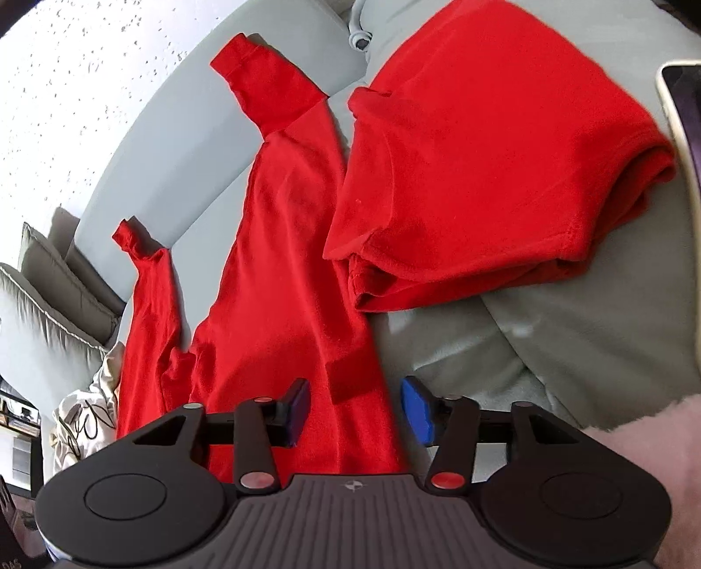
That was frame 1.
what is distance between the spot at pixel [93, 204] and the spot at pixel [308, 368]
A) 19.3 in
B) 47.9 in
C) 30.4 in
C)
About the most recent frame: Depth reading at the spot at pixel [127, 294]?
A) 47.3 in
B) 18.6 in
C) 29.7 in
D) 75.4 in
C)
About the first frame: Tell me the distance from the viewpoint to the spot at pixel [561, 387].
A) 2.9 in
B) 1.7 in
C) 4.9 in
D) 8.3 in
C)
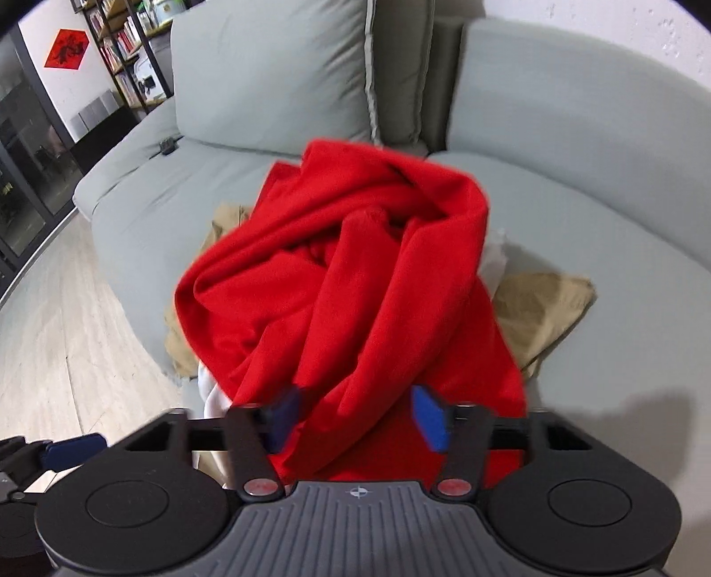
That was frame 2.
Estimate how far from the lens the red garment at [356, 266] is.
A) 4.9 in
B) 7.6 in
B)
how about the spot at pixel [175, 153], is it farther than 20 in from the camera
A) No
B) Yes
B)
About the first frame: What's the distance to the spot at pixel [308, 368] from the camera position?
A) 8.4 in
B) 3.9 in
A)
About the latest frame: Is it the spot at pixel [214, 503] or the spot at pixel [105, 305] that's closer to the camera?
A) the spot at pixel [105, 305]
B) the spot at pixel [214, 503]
B)
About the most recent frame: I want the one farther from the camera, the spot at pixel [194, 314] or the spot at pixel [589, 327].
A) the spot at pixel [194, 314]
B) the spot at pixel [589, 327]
B)
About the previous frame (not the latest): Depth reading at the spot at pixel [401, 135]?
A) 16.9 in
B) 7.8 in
B)
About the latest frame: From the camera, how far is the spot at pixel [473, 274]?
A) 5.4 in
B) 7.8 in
B)
